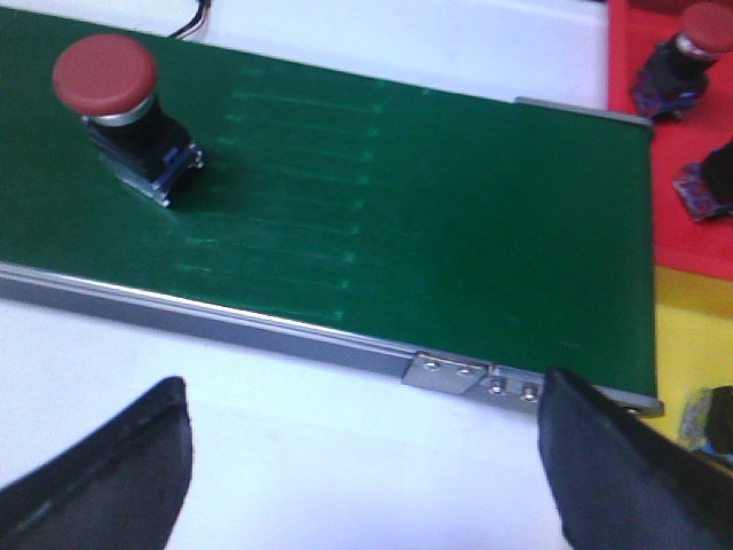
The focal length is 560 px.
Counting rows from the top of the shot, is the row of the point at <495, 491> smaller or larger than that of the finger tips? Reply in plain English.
The row number is larger for the point at <495, 491>.
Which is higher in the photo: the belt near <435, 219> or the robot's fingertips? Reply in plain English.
The belt near <435, 219> is higher in the photo.
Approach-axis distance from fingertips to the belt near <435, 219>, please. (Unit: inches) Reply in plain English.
Looking down the gripper's axis, the fingertips are behind the belt near <435, 219> by 6.9 in.
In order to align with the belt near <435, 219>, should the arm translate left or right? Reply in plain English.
Horizontally, the belt near <435, 219> is offset from the gripper to the right.
